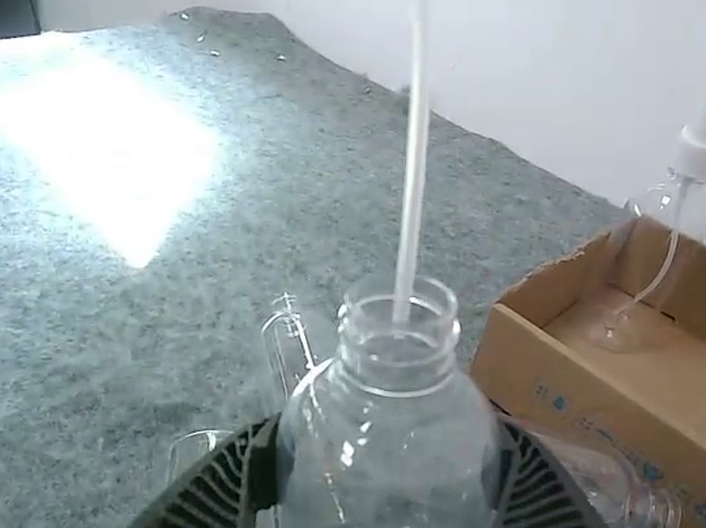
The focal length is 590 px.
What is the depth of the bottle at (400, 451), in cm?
11.5
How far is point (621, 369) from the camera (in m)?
0.335
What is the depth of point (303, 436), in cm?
11.4
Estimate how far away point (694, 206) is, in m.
0.302
